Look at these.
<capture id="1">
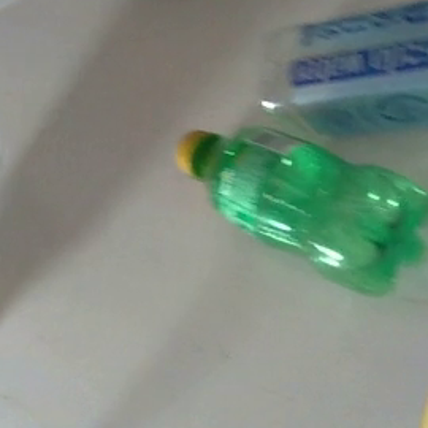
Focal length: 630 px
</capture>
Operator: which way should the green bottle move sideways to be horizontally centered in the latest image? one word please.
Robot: left
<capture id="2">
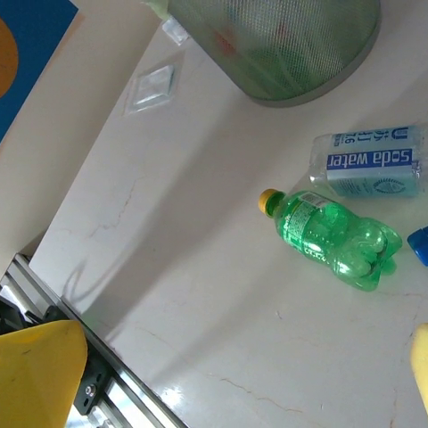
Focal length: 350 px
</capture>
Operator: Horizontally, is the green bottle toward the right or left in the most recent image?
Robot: right
